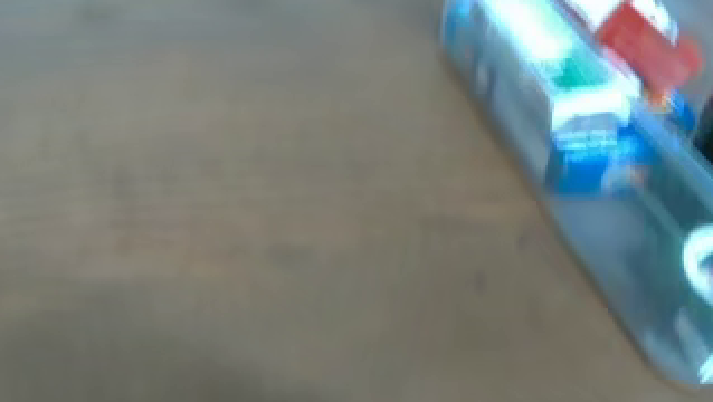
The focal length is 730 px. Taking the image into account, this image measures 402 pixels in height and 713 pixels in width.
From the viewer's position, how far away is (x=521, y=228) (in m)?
0.39

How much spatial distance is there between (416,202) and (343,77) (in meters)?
0.12

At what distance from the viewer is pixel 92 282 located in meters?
0.33

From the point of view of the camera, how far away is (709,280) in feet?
0.96

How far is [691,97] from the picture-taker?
0.43 m

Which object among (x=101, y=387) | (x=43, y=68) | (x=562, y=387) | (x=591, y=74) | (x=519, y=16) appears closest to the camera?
(x=101, y=387)

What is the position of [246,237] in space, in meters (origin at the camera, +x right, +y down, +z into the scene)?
(-0.055, 0.019, 0.361)

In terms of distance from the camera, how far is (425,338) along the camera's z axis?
1.078ft

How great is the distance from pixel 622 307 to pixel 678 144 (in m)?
0.10

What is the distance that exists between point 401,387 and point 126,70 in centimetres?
27.2

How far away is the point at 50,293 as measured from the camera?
0.32m

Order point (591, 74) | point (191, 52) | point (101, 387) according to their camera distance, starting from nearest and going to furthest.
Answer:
point (101, 387)
point (591, 74)
point (191, 52)

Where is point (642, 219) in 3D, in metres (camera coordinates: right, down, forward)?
(0.129, 0.009, 0.333)

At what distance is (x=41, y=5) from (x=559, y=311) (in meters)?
0.40

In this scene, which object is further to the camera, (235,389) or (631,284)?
(631,284)

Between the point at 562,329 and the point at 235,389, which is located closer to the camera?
the point at 235,389

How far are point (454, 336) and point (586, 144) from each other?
0.13 metres

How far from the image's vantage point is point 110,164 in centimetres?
39.0

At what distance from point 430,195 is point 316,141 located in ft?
0.24

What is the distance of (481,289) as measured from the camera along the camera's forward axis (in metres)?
0.35

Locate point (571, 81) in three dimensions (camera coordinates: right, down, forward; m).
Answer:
(0.111, -0.062, 0.382)

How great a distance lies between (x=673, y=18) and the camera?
0.44 m

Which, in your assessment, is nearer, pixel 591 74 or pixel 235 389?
pixel 235 389
